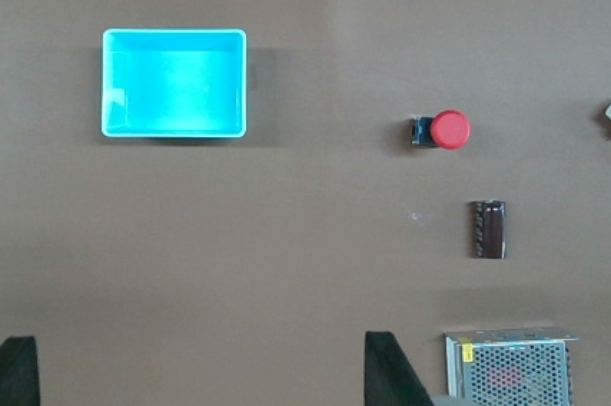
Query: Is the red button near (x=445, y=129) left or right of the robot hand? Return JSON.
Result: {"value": "right"}
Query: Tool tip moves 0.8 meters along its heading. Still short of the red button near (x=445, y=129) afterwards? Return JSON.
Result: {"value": false}
